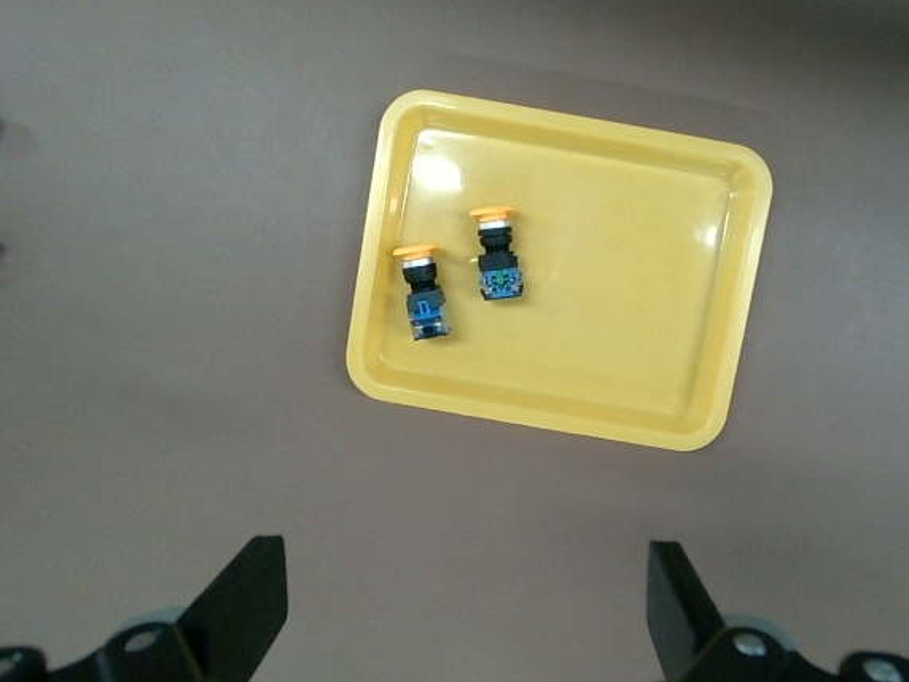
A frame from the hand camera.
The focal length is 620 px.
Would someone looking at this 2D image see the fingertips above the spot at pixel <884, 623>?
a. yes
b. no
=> a
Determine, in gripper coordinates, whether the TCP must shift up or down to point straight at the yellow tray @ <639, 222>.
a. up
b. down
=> a
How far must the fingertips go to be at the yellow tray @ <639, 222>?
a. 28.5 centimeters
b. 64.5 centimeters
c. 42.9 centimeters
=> c
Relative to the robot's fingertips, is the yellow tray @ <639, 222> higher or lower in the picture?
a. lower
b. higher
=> b
